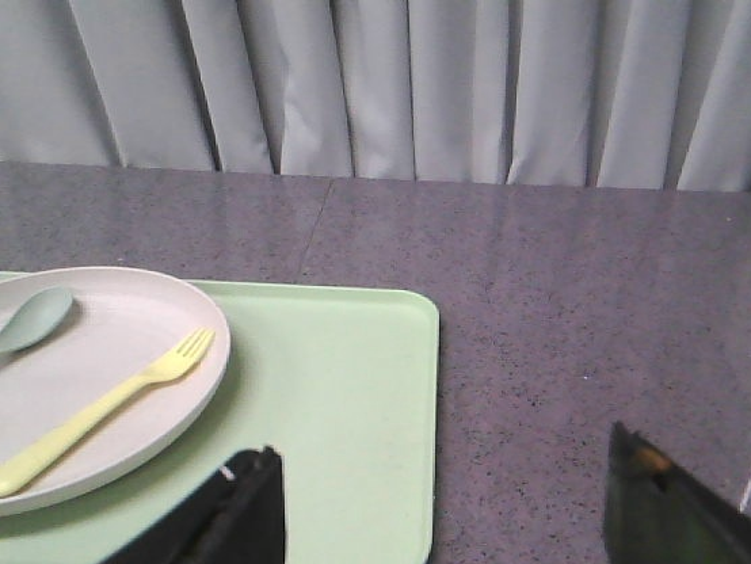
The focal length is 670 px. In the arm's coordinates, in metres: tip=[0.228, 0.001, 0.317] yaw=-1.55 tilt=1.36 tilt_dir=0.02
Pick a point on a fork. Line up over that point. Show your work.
Fork: at (114, 396)
Spot straight below the gripper: below the picture
Gap right in the picture ≈ -0.203 m
Gap up in the picture ≈ 0.247 m
Picture right, in the arm's axes = (cos(yaw), sin(yaw)) = (cos(-1.55), sin(-1.55)) = (0.021, -1.000)
Picture up, in the arm's axes = (-sin(yaw), cos(yaw)) = (1.000, 0.021)
Move = gap right × picture right + gap up × picture up = -0.203 × (0.021, -1.000) + 0.247 × (1.000, 0.021) = (0.243, 0.208) m
Target = tip + move = (0.228, 0.001) + (0.243, 0.208) = (0.471, 0.209) m
Length of the move = √(0.243² + 0.208²) = 0.320 m
Already lined up (within 0.02 m)? 0.320 ≥ 0.02, so no
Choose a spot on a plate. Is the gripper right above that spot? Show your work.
Plate: at (136, 319)
Spot straight below the gripper: below the picture
Gap right in the picture ≈ -0.221 m
Gap up in the picture ≈ 0.333 m
Picture right, in the arm's axes = (cos(yaw), sin(yaw)) = (cos(-1.55), sin(-1.55)) = (0.021, -1.000)
Picture up, in the arm's axes = (-sin(yaw), cos(yaw)) = (1.000, 0.021)
Move = gap right × picture right + gap up × picture up = -0.221 × (0.021, -1.000) + 0.333 × (1.000, 0.021) = (0.328, 0.228) m
Target = tip + move = (0.228, 0.001) + (0.328, 0.228) = (0.556, 0.229) m
Length of the move = √(0.328² + 0.228²) = 0.399 m
Lined up (within 0.02 m)? 0.399 ≥ 0.02, so no
